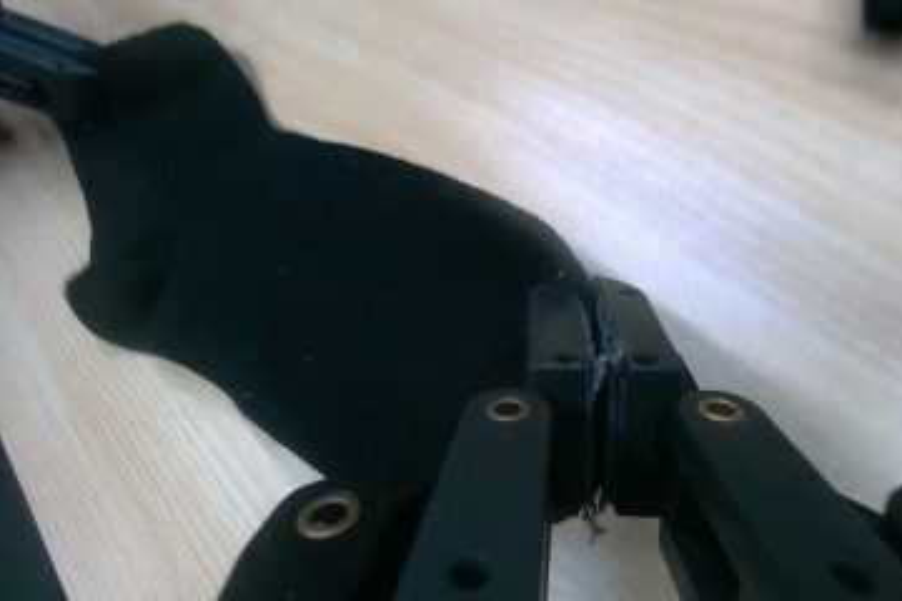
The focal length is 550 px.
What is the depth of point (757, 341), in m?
0.126
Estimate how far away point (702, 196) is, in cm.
14.6
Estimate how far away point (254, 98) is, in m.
0.211
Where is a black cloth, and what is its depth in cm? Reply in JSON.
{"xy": [311, 269], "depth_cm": 16.1}
